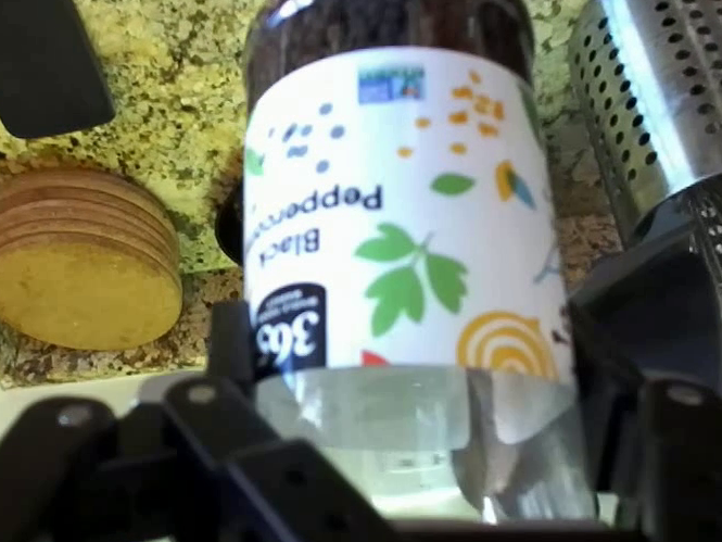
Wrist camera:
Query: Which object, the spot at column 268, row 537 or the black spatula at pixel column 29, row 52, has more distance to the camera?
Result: black spatula at pixel column 29, row 52
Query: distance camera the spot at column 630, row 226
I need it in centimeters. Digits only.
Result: 49.4
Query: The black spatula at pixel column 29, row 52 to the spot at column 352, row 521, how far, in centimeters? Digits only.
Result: 55.8
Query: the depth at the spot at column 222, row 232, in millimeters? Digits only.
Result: 726
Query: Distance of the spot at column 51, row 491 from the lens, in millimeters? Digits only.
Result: 93
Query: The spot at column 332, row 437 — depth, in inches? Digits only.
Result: 5.2
